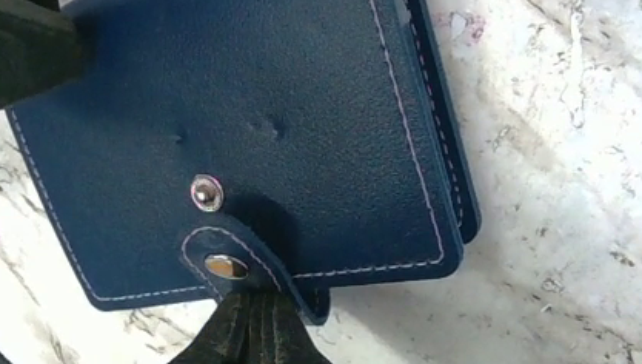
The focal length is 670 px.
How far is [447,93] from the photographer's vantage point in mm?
130

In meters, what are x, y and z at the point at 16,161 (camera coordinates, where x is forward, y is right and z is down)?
(0.203, -0.095, -0.006)

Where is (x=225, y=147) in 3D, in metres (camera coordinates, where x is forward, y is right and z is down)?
(0.138, -0.020, -0.007)

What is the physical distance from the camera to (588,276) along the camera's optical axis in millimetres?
132

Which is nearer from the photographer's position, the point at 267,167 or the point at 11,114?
the point at 267,167

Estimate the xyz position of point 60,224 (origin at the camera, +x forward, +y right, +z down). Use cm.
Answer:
(16.7, -6.7, 1.1)

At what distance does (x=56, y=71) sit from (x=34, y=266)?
0.10m

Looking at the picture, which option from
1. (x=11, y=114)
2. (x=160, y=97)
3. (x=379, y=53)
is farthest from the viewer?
(x=11, y=114)

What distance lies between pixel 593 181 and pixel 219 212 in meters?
0.07

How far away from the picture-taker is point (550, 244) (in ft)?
0.44

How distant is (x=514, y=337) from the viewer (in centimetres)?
14.3

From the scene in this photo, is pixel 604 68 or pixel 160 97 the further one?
pixel 160 97

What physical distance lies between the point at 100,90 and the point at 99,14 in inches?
0.64

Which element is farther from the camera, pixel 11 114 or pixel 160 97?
pixel 11 114

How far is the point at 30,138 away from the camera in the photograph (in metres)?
0.16

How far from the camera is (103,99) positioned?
0.15 m

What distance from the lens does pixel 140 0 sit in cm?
13.6

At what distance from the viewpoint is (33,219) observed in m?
0.21

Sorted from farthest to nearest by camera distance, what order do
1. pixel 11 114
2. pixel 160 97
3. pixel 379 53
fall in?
pixel 11 114 > pixel 160 97 > pixel 379 53

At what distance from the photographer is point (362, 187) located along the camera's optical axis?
12.8 centimetres

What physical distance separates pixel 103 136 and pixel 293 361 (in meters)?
0.08

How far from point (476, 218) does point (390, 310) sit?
0.03 meters
